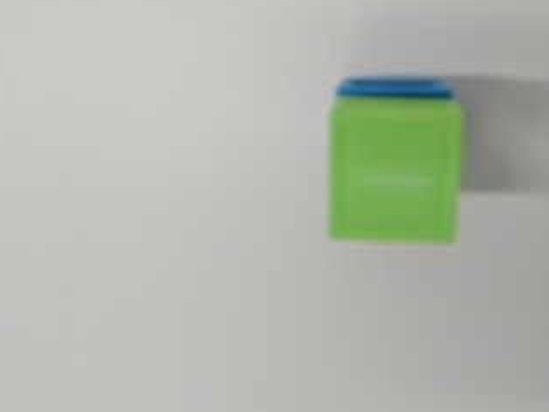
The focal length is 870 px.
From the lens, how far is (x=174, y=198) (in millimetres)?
487

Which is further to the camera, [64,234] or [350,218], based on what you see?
[64,234]

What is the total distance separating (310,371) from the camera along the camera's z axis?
49.8 centimetres

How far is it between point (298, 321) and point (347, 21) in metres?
0.165

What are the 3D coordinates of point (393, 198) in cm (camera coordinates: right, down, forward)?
(4.9, -0.3, 36.0)

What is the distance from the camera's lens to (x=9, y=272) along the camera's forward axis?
1.671 feet

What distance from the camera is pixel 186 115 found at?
47.7cm

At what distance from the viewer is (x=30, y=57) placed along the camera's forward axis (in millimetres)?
482

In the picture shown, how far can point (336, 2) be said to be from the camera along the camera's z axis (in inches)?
17.83

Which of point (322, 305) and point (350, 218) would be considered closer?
point (350, 218)

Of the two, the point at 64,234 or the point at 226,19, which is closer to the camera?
the point at 226,19

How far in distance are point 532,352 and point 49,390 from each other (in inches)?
10.93

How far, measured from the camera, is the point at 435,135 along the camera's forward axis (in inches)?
13.90

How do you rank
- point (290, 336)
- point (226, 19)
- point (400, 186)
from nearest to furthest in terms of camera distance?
point (400, 186), point (226, 19), point (290, 336)

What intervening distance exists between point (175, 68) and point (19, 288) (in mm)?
153

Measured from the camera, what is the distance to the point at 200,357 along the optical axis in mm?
505

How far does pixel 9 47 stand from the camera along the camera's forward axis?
48.3cm

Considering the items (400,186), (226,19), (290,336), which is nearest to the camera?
(400,186)

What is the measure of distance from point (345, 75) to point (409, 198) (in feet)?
0.398

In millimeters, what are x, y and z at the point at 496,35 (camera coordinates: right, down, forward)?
(113, -87, 444)

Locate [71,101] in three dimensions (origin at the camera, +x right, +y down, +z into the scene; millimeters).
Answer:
(-104, -54, 484)

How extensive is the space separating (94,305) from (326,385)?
0.137 meters

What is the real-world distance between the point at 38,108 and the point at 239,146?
0.348ft
